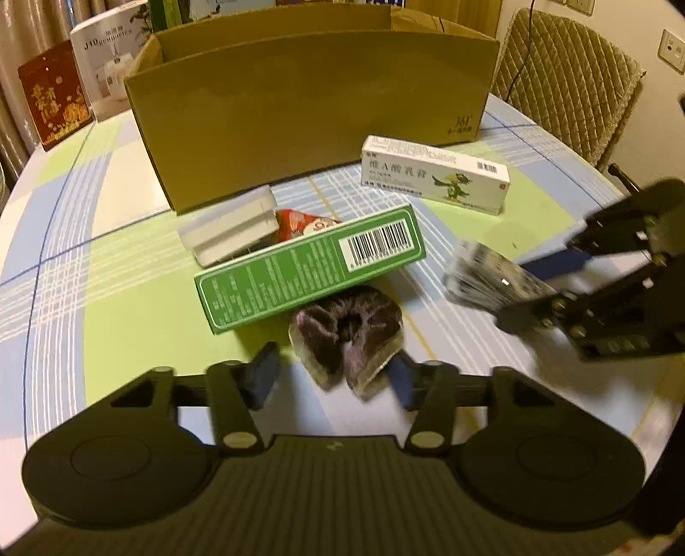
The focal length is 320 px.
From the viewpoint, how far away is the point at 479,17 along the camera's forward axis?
64.7cm

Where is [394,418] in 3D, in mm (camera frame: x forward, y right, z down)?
(153, 31, 77)

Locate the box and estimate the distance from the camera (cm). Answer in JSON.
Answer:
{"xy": [312, 107], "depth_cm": 22.3}

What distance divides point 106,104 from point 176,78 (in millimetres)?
367

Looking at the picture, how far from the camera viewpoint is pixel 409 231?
15.6 centimetres

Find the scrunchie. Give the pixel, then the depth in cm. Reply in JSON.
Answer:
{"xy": [346, 331], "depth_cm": 15.1}

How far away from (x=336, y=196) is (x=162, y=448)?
0.770 ft

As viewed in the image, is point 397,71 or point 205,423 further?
point 397,71

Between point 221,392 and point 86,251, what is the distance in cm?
24.2

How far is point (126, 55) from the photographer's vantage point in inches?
12.85

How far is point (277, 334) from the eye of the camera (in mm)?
184

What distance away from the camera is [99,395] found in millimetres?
150

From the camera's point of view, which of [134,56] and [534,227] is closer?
[534,227]

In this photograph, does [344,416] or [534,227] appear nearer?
[344,416]

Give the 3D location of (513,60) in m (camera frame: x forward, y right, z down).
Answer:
(0.654, 0.511, -0.603)

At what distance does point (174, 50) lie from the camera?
27.9 cm

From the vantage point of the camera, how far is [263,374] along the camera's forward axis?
0.371 ft

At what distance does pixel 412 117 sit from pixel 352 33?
0.352 feet

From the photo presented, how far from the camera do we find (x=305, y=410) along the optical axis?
0.512ft
